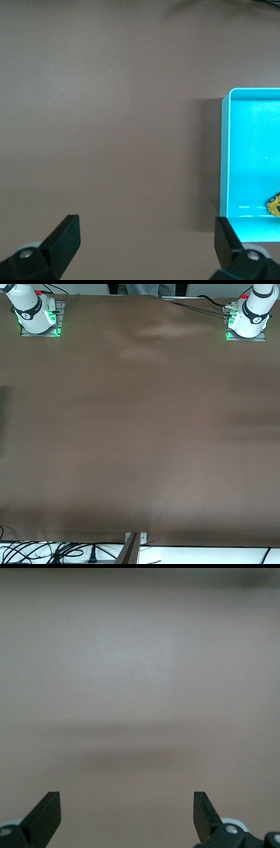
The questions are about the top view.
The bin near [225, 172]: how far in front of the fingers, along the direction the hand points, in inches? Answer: roughly 12.9 in
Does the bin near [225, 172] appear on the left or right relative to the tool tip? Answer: right
